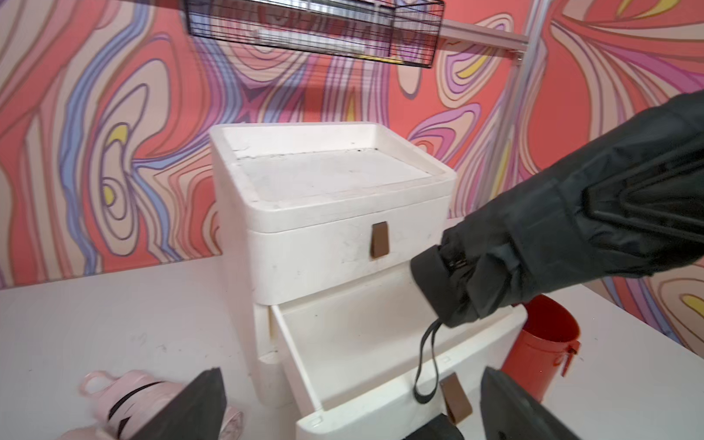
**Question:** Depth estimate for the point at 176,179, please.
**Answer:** It's about 0.56 m away.

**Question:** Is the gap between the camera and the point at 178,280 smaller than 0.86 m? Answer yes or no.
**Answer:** Yes.

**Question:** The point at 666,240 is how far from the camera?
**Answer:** The camera is 0.15 m from the point at 666,240.

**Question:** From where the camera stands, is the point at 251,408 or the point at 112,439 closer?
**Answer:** Should be the point at 112,439.

